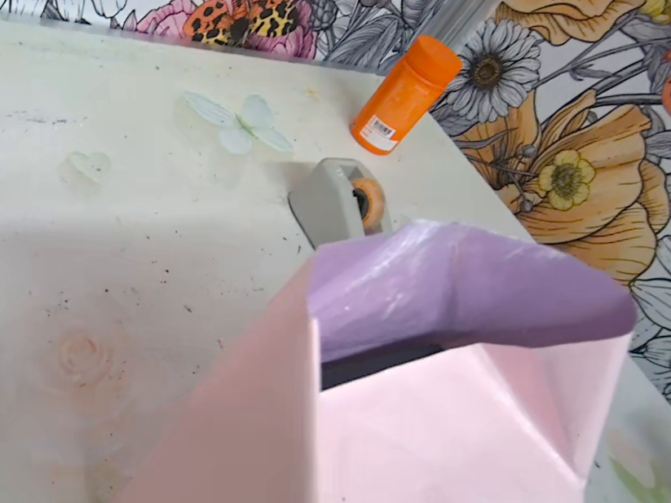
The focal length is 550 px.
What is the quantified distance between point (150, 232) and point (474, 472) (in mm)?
260

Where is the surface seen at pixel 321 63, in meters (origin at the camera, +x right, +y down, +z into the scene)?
(-0.027, -0.241, 0.794)

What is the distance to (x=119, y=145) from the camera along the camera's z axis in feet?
1.381

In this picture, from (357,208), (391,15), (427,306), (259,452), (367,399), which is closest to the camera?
(259,452)

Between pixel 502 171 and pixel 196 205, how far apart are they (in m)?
0.515

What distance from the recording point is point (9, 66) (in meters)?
0.398

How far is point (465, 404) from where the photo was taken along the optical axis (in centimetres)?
22.7

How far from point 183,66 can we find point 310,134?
0.486ft

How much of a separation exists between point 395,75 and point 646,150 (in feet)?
0.967

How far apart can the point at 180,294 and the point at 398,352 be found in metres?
0.179

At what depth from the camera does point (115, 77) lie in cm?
47.1

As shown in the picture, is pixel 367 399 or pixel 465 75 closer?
pixel 367 399

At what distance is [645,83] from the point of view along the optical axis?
0.739m

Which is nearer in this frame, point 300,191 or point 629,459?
point 300,191

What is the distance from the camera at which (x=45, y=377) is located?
0.890 ft

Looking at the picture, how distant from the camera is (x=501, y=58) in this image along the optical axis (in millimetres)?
835

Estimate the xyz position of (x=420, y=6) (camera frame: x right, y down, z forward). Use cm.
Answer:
(9.7, -30.5, 81.4)

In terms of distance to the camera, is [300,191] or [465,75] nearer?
[300,191]

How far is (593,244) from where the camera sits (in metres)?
0.776

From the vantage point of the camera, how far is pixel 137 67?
502 mm

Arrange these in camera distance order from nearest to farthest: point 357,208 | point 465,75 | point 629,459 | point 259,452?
point 259,452 < point 357,208 < point 629,459 < point 465,75

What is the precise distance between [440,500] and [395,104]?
47.2 centimetres

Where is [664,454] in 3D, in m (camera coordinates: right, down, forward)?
(0.263, 0.165, 0.600)
